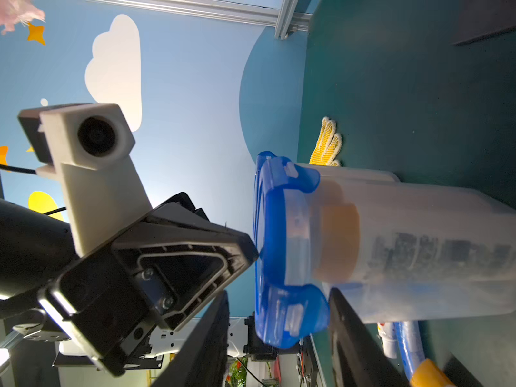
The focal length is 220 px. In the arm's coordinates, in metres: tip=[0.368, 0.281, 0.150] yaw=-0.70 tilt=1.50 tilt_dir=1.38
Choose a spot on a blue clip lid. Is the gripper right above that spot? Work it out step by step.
Blue clip lid: pixel (291, 307)
Where the gripper would land: (310, 306)
Gap right in the image ≈ 0.005 m, ignoring height (the point only appears left of the landing spot because of the viewpoint)
Gap up in the image ≈ -0.001 m
Image right, in the arm's axes = (cos(yaw), sin(yaw)) = (cos(-0.70), sin(-0.70)) = (0.765, -0.644)
Image up, in the arm's axes = (-sin(yaw), cos(yaw)) = (0.644, 0.765)
Move = gap right × image right + gap up × image up = 0.005 × (0.765, -0.644) + (-0.001) × (0.644, 0.765) = (0.003, -0.004) m
Goal = tip + move = (0.368, 0.281) + (0.003, -0.004) = (0.371, 0.277) m
Distance to move = √(0.003² + (-0.004)²) = 0.005 m
Lined up (within 0.02 m)? 0.005 < 0.02, so yes
